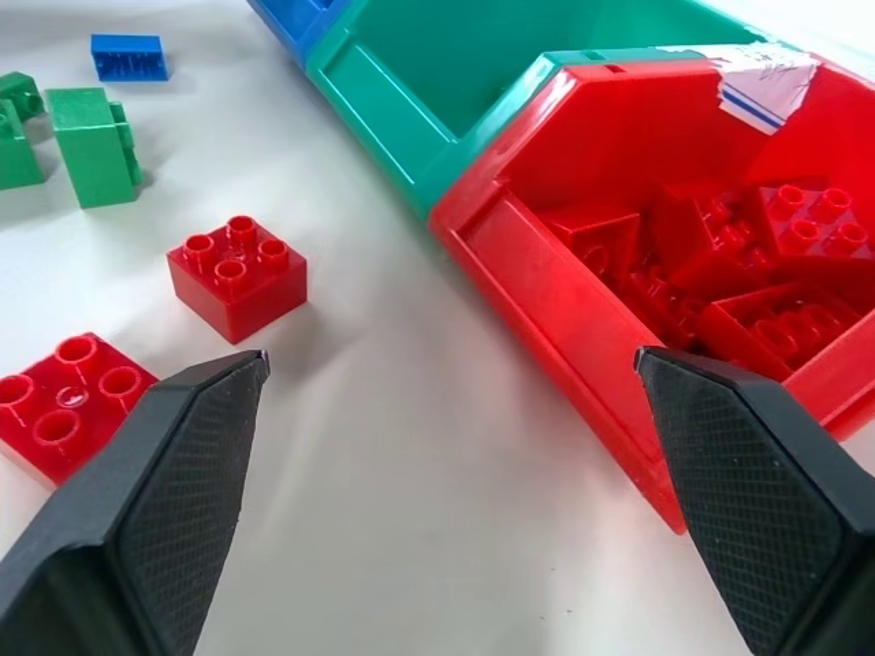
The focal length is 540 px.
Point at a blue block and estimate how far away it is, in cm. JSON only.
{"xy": [126, 58], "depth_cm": 25.5}
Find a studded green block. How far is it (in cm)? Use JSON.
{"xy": [25, 108], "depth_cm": 22.1}
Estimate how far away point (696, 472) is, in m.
0.08
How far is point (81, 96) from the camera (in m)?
0.19
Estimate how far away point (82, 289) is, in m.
0.17
